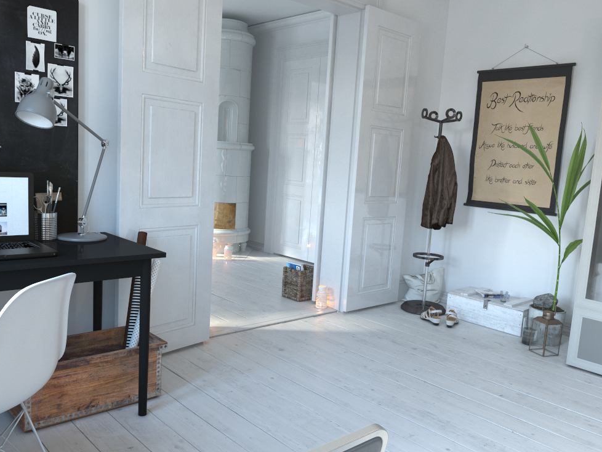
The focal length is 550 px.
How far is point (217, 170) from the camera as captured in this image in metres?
6.39

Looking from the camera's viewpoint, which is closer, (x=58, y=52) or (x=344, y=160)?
(x=58, y=52)

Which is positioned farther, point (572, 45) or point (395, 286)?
point (395, 286)

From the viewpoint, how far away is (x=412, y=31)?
4419 mm

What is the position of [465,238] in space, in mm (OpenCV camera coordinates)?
(1443, 106, 4795)

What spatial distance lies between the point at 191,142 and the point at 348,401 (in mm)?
1676

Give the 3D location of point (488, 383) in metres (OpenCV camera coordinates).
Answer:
(1.07, 0.90, 3.10)

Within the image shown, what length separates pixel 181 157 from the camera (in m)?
3.12

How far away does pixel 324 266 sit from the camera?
4491 millimetres

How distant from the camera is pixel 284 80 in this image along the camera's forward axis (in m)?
6.54

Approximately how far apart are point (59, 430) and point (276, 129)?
489 centimetres

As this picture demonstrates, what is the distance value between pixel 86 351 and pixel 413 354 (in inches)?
78.0

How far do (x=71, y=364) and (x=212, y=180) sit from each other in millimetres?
1402

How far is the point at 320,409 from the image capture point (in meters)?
2.64

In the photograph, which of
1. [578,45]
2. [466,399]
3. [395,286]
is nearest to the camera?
[466,399]

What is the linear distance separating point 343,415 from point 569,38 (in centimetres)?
329

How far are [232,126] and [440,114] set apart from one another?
2599mm

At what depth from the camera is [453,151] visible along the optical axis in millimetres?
4851

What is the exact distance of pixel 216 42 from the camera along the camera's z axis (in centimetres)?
322

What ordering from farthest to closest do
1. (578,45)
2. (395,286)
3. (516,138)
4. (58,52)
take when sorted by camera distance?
(395,286), (516,138), (578,45), (58,52)

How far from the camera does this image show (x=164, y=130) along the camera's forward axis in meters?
3.00

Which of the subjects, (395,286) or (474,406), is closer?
(474,406)

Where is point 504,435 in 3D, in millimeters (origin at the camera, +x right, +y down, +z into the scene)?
(938, 964, 2510)
